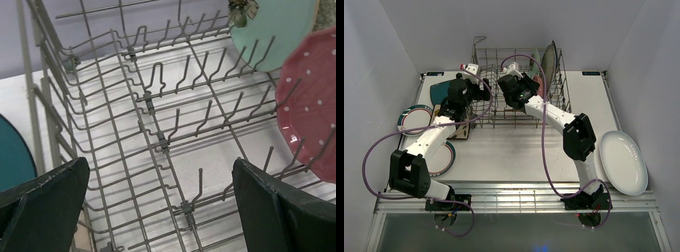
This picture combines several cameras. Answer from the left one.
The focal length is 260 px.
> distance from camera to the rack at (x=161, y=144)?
The depth is 404 millimeters.
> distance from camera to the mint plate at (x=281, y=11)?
The depth is 386 millimeters.
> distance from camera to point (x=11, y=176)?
The depth is 380 millimeters.
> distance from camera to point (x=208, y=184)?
The depth is 395 millimeters.
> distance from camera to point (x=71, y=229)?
The depth is 124 millimeters.
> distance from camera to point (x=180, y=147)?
The depth is 426 millimeters.
